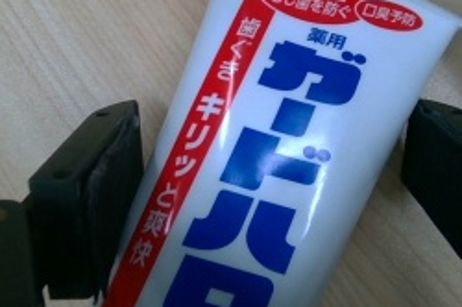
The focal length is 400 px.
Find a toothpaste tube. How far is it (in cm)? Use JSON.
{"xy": [320, 45], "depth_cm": 8.9}
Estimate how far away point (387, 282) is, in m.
0.101
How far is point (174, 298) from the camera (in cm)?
7.5
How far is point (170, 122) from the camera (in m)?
0.086
